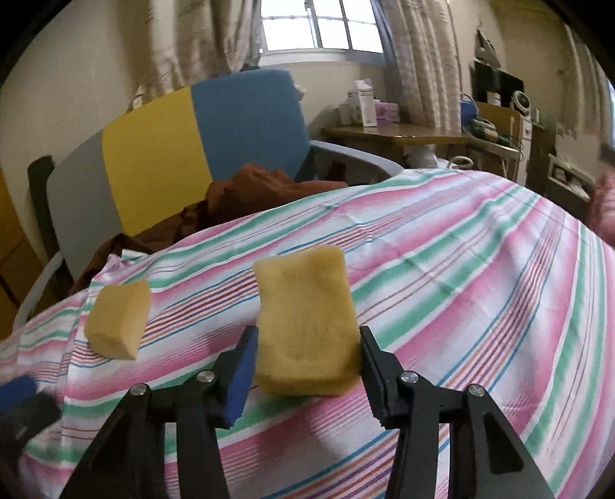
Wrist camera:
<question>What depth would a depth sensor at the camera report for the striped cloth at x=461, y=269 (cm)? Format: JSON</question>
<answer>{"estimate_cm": 18.8}</answer>
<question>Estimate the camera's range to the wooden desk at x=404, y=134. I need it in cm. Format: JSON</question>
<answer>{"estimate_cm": 68.3}</answer>
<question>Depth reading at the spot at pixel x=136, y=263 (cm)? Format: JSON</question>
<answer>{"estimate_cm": 28.1}</answer>
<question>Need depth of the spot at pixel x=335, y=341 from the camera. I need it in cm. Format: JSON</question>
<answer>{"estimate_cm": 10.5}</answer>
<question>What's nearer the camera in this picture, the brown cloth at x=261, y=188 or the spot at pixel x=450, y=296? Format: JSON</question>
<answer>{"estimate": "spot at pixel x=450, y=296"}</answer>
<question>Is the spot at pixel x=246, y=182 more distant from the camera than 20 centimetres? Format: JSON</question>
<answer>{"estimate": true}</answer>
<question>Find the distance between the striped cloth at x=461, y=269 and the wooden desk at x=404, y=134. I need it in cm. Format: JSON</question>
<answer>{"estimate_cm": 71.1}</answer>
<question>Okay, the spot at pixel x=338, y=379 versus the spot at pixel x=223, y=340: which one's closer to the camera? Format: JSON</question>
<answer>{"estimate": "spot at pixel x=338, y=379"}</answer>
